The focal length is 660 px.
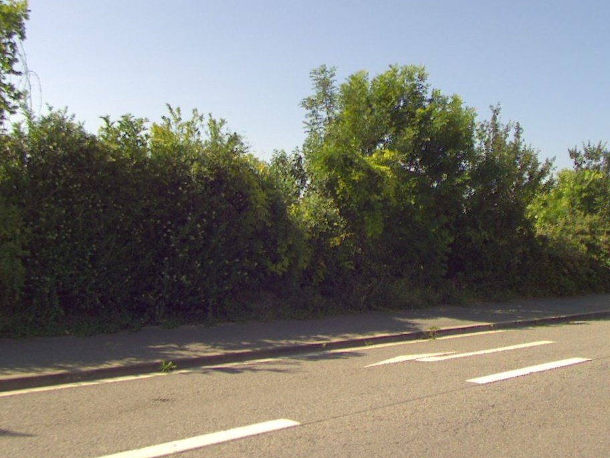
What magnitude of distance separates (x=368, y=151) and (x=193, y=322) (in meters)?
6.19

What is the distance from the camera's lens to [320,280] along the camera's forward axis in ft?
50.0

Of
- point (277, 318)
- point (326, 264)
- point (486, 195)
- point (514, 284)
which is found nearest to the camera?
point (277, 318)

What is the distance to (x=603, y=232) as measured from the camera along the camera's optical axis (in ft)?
77.5

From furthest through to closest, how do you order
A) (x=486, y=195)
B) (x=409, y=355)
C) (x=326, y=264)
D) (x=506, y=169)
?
1. (x=486, y=195)
2. (x=506, y=169)
3. (x=326, y=264)
4. (x=409, y=355)

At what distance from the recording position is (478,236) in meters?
18.7

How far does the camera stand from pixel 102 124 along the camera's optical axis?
10.5 meters

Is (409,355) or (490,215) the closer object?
(409,355)

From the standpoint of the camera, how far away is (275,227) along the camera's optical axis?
13050 millimetres

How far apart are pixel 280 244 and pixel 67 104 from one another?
4.99 m

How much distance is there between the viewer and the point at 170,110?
16.3 metres

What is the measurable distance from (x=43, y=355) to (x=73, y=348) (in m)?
0.56

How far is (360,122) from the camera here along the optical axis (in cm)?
1553

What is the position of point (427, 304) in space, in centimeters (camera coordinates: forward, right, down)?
(1650, 300, 180)

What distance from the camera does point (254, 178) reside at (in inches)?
498

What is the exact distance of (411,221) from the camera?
17.1m

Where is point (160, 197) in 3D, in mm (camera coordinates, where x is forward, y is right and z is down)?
(11607, -2551, -540)

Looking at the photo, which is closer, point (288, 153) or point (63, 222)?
point (63, 222)

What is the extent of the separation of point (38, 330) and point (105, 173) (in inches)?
103

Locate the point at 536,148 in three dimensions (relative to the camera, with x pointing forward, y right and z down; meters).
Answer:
(21.45, 7.28, -2.44)

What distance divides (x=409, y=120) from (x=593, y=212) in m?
11.4

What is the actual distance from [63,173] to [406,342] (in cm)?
635

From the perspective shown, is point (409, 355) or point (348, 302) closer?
point (409, 355)
